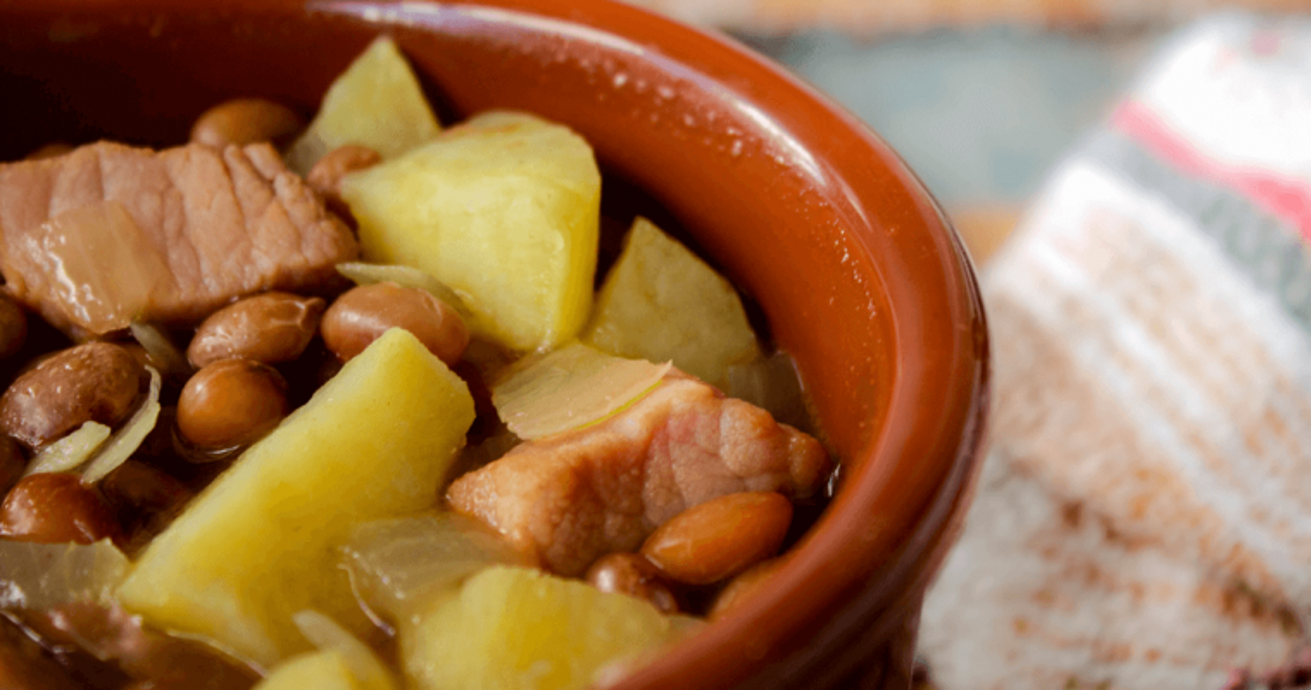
**How wide is the yellow potato piece near [306, 506], for grasping purposes?**
Approx. 0.8 inches.

**How long does the pork chunk near [637, 475] measure from end to end?**
Approx. 1.4 inches.

**Report the depth value at the yellow potato piece near [306, 506].**
Approx. 5.7 inches.

**How long is the brown bean near [720, 537], measured along its longest visible side?**
Approx. 0.6 inches.

**Distance of the yellow potato piece near [306, 506] relative to the brown bean near [720, 537]?**
Approx. 1.5 inches.

**How wide does the brown bean near [720, 537] measure?**
Approx. 0.3 inches.

